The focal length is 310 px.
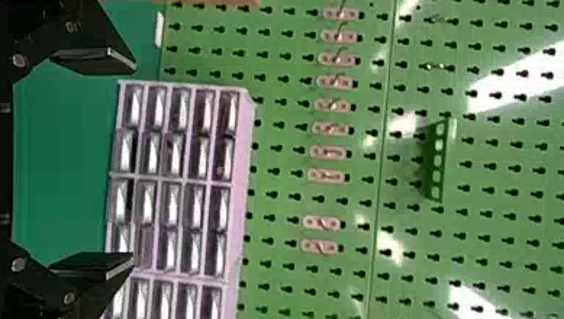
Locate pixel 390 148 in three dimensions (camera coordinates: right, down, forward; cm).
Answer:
(25.4, -2.5, 73.9)

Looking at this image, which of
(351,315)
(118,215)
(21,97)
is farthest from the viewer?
(351,315)

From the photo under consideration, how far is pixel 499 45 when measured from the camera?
737 mm

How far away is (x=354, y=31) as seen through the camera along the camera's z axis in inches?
29.65

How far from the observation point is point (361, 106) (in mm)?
746

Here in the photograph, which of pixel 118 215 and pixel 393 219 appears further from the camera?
pixel 393 219

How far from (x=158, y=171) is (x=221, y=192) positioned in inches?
4.88

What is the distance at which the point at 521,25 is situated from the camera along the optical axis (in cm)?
74.0

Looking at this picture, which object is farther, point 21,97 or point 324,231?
point 324,231

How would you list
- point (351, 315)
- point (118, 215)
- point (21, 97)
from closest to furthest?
point (21, 97) < point (118, 215) < point (351, 315)

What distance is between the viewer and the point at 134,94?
1.917 ft

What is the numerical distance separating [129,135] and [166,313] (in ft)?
1.108

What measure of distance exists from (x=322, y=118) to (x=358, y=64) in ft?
0.534

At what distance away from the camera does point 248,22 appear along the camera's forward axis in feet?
2.512

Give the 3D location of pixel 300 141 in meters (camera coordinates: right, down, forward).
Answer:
(0.044, -0.043, 0.748)

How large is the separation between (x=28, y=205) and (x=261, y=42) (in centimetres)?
57.4

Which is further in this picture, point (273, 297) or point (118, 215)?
point (273, 297)

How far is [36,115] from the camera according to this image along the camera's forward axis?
419 mm

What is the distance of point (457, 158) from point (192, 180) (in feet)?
1.956

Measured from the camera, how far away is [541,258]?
71.8 centimetres

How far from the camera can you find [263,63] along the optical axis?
761 mm

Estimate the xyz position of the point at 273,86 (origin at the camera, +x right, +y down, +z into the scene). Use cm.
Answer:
(-2.1, -17.6, 75.7)

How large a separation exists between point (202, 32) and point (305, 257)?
601mm
